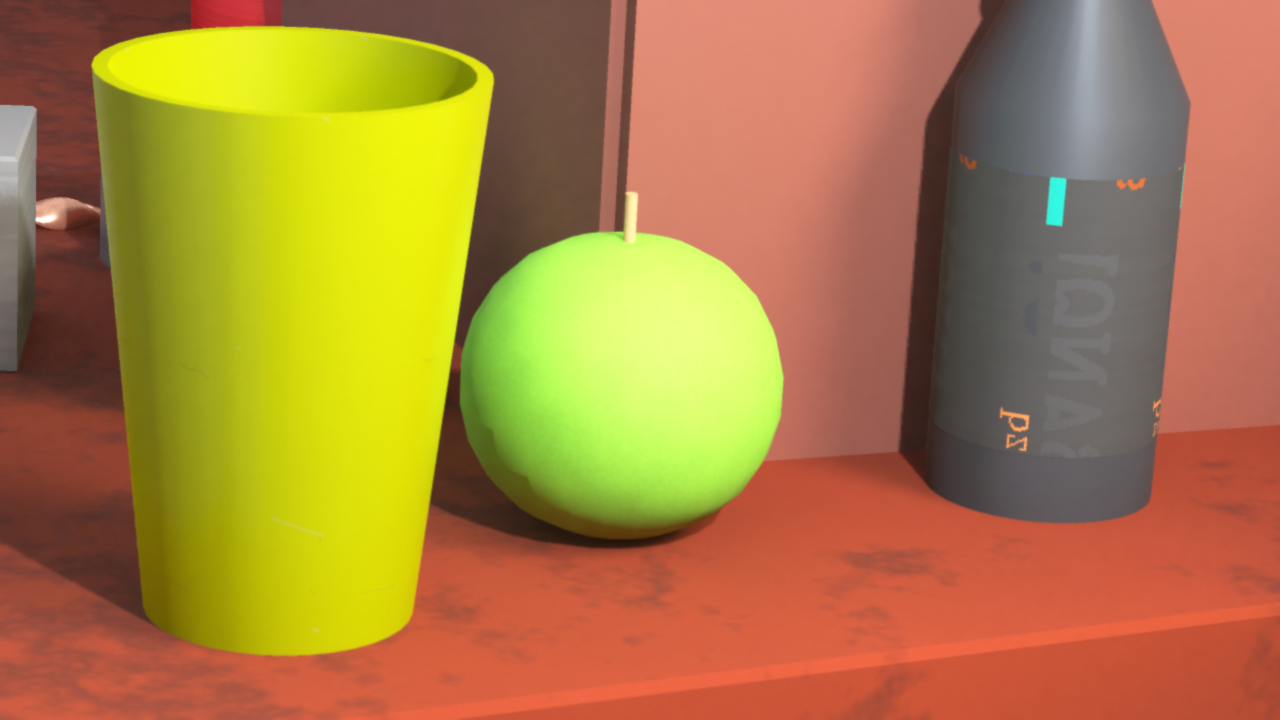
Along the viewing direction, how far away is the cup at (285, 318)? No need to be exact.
Roughly 679 millimetres
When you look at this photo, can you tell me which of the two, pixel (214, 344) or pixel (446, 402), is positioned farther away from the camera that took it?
Pixel (446, 402)
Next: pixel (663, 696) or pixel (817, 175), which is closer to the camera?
Pixel (663, 696)
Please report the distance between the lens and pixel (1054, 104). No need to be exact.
Roughly 778 millimetres
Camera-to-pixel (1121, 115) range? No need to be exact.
Roughly 779 millimetres
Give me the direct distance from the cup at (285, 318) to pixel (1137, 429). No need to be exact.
Roughly 216 millimetres
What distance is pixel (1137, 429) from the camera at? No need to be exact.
Roughly 805 millimetres
